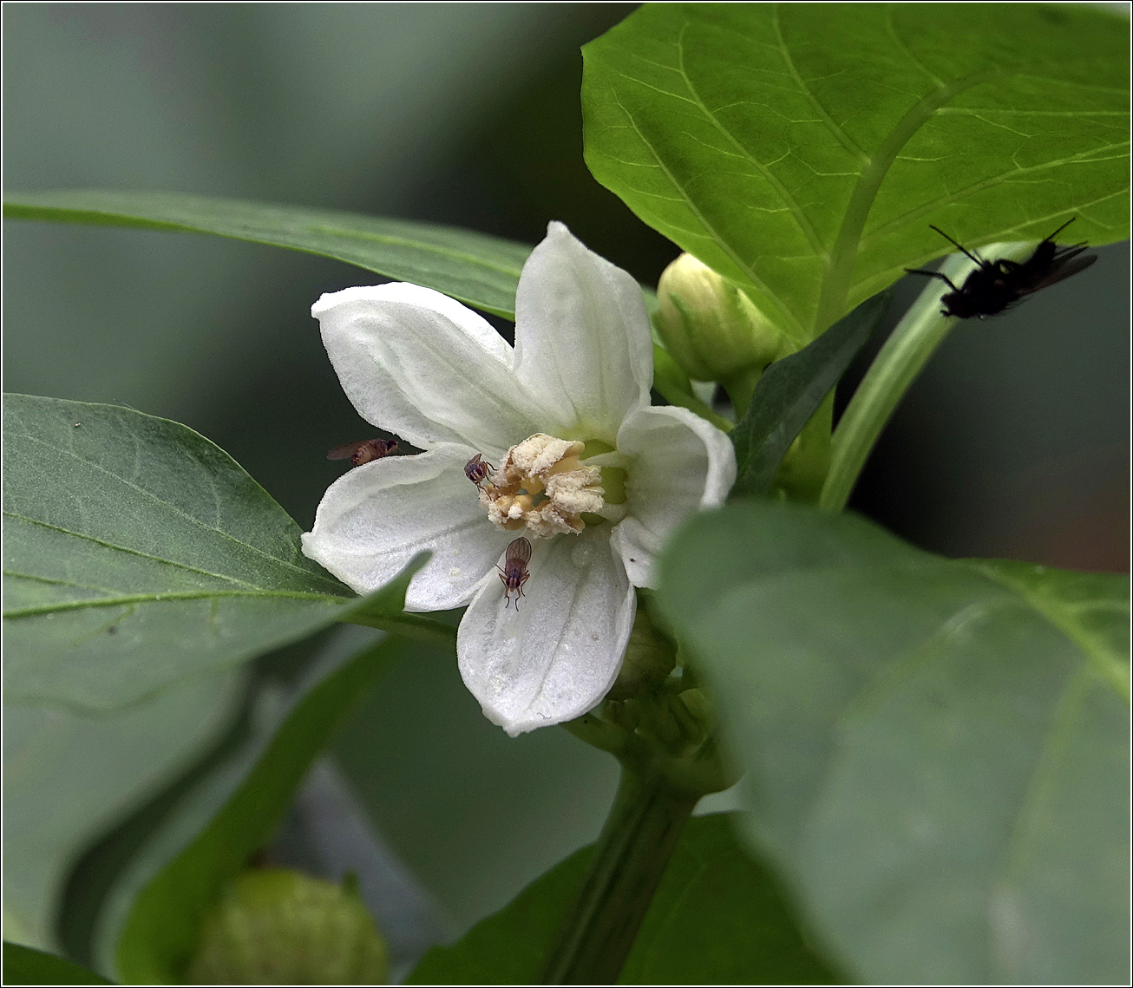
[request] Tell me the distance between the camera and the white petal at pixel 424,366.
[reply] Roughly 84 mm.
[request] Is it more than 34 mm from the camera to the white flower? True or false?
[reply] True.
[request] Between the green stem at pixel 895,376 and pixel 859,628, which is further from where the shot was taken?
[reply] The green stem at pixel 895,376.
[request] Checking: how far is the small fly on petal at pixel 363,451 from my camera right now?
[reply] Roughly 87 mm.
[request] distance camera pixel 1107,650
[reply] Roughly 68 mm.
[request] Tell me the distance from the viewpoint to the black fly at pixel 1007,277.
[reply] Roughly 86 mm.
